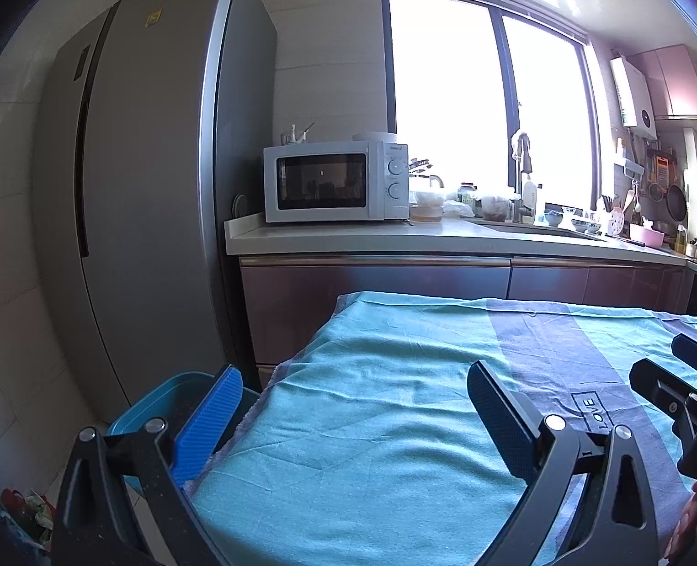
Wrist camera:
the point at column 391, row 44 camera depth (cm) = 101.5
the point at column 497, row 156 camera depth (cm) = 120.5
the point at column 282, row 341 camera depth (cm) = 75.3
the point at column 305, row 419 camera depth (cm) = 22.3
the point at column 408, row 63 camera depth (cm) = 106.8
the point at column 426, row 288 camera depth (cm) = 69.3
